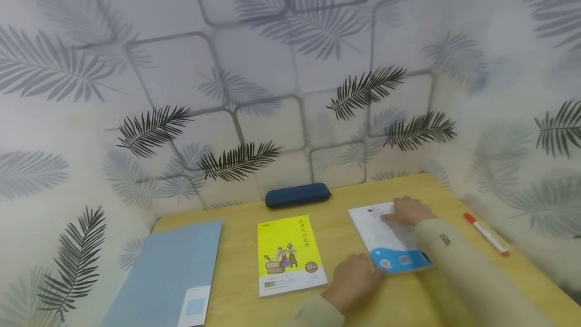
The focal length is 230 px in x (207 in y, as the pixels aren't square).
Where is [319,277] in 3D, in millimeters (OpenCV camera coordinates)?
(72, 306, 570)

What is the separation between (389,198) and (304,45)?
56.8 cm

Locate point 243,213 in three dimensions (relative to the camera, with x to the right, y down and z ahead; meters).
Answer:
(-0.158, 0.187, 0.798)

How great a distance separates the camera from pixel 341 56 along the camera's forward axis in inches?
23.98

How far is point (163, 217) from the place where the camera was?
2.681 ft

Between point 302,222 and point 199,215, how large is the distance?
378mm

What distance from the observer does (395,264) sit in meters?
0.566

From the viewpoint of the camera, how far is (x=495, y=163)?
57.1 cm

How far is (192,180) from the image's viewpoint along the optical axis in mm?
769

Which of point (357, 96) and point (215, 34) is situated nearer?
point (215, 34)

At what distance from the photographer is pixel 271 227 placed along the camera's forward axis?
0.723 meters

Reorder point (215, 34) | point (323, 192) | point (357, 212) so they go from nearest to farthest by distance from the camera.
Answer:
point (215, 34), point (357, 212), point (323, 192)

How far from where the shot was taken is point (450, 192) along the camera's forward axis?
0.758 m

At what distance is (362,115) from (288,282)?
551 mm

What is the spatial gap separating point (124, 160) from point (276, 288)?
584 mm

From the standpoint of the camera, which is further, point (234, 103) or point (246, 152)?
point (246, 152)

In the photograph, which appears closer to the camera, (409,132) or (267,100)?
(267,100)

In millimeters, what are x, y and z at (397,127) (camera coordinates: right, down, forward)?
(340, -129, 742)

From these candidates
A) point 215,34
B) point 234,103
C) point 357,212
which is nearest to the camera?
point 215,34

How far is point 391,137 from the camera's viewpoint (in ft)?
2.502

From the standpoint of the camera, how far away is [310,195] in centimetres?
79.7

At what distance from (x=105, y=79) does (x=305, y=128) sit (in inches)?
20.67

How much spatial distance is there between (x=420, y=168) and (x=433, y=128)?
0.176 m
